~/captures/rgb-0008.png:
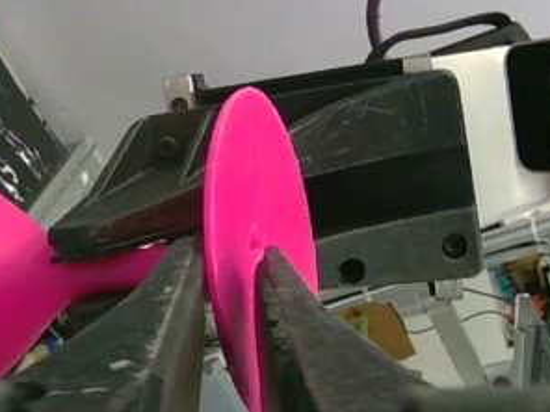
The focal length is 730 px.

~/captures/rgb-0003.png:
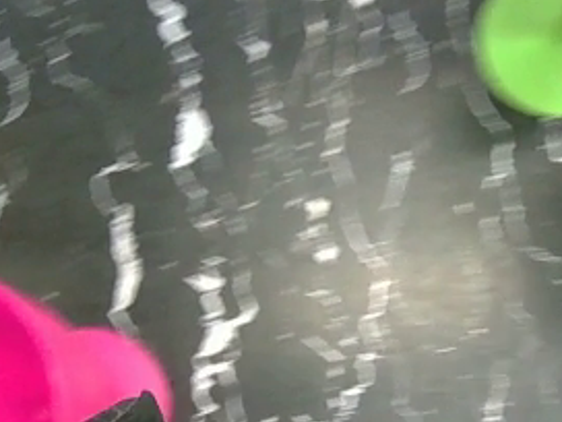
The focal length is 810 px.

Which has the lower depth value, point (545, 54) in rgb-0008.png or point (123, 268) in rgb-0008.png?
point (123, 268) in rgb-0008.png

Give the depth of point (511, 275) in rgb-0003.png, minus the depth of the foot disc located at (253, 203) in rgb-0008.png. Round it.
22 cm

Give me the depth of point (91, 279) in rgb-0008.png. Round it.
17 cm

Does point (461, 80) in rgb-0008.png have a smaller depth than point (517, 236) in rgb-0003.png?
yes

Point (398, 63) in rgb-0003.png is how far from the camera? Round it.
40 cm

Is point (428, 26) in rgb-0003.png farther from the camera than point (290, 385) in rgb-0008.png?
yes

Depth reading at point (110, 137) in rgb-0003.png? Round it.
40 cm

